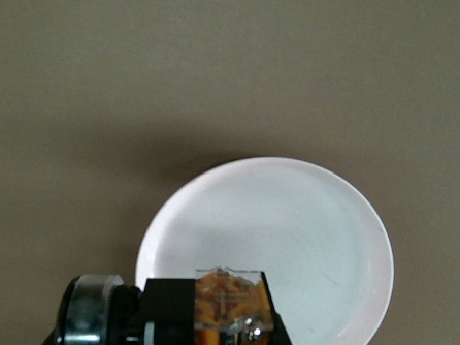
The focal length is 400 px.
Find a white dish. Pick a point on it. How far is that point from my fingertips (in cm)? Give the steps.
Where the fingertips would meet: at (176, 330), depth ≈ 16.4 cm
White dish: at (284, 218), depth ≈ 29.3 cm
Forward = object depth − fingertip depth = 29.3 − 16.4 = 12.9 cm
Right of the fingertips ≈ 7.0 cm
Down from the fingertips ≈ -3.5 cm
Straight-line distance = √(forward² + right² + down²) = √(12.9² + 7.0² + (-3.5)²) = 15.1 cm
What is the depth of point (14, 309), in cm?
31.2
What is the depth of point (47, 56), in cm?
27.0
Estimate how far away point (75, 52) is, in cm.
27.0
